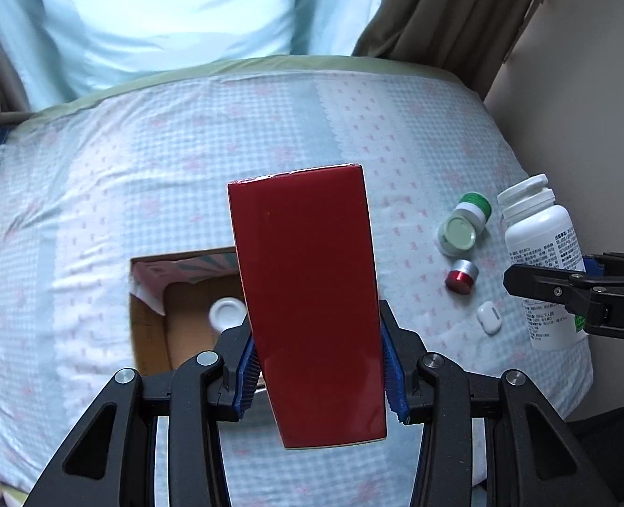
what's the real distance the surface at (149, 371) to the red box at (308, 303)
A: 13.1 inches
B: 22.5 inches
A
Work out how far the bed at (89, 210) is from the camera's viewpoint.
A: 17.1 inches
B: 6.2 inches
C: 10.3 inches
A
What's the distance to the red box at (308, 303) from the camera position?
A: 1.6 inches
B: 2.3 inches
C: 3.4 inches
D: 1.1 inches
C
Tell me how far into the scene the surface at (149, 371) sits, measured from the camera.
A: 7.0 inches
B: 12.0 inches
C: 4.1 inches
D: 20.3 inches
B
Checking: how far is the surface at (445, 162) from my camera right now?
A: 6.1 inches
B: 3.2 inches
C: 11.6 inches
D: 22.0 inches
D
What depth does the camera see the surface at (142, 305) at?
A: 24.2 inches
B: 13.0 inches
B
